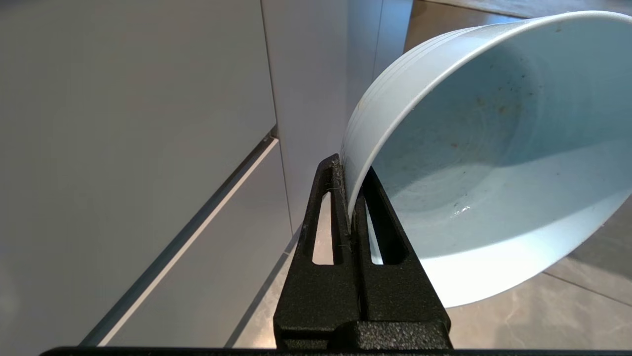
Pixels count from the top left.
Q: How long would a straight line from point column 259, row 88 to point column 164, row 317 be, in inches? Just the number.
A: 12.1
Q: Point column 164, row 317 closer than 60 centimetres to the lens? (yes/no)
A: Yes.
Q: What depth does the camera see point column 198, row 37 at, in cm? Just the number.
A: 29.8
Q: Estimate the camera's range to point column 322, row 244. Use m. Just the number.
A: 0.821
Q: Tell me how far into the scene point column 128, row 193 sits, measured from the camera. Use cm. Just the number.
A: 28.6
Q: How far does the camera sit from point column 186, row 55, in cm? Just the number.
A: 29.3
